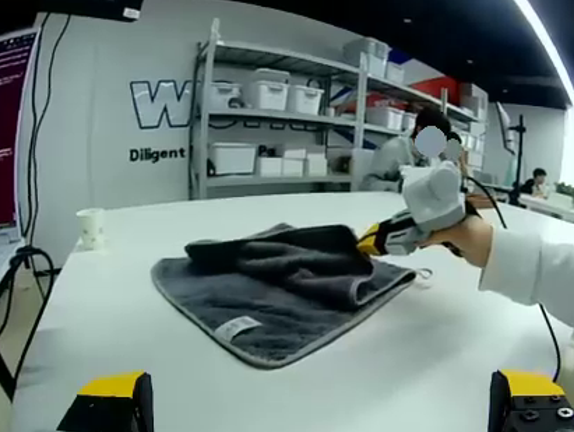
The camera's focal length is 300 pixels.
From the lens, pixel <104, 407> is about seven centimetres away.
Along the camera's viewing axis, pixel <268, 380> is twenty-five centimetres out.
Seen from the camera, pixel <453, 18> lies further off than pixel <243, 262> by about two hundred centimetres.
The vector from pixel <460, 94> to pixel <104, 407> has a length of five hundred ninety-five centimetres.
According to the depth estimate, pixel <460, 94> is four hundred forty-eight centimetres from the camera.
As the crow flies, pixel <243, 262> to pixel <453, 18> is three hundred sixty-nine centimetres.
